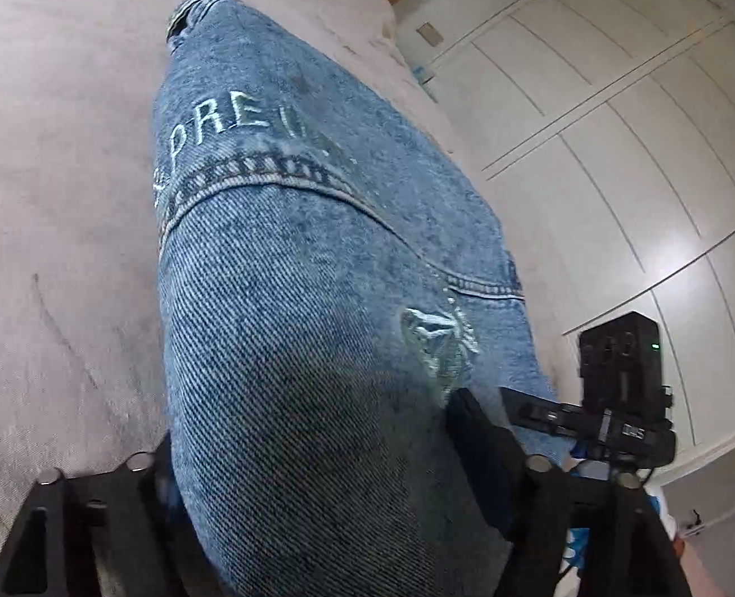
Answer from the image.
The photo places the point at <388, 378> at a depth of 8.7 cm.
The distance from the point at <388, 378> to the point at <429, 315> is 3.9 cm.
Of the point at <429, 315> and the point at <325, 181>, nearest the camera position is the point at <325, 181>.
